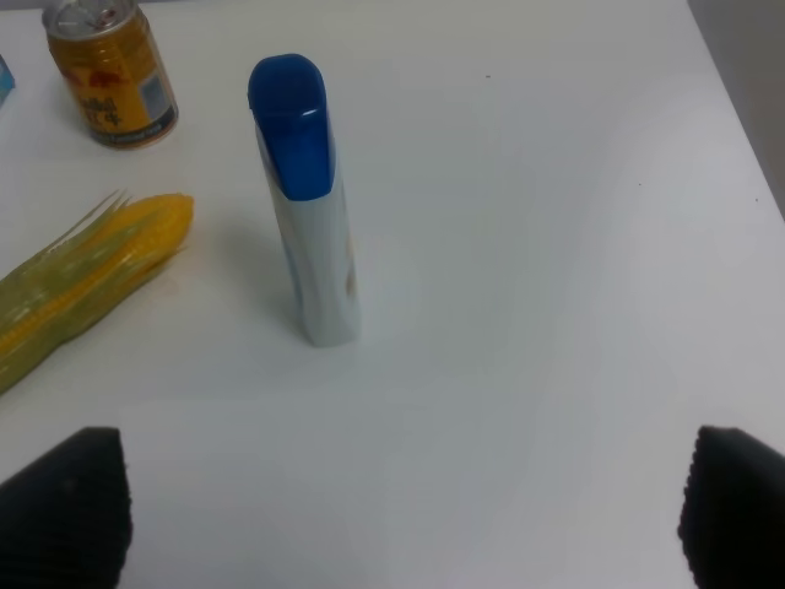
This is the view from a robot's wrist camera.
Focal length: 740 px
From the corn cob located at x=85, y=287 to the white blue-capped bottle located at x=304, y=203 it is 17 cm.
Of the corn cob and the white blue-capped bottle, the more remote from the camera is the corn cob.
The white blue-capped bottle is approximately 3 cm in width.
